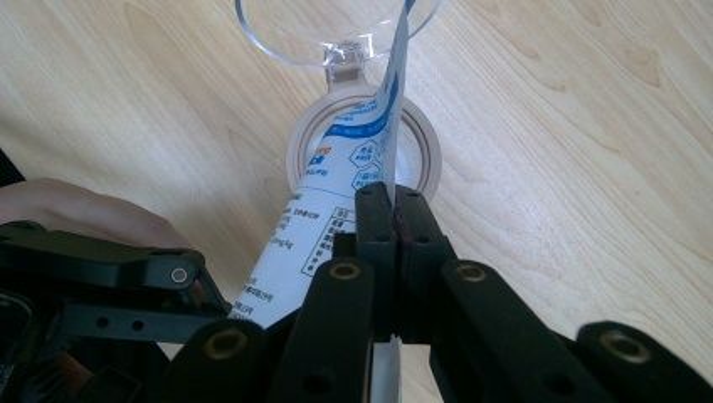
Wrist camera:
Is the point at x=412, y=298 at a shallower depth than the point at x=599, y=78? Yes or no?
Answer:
yes
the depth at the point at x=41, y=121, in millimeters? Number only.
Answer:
272
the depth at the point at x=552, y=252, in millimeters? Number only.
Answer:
278
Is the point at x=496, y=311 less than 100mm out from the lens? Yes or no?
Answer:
yes
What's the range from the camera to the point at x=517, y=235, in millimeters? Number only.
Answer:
278
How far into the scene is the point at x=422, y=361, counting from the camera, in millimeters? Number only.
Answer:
270
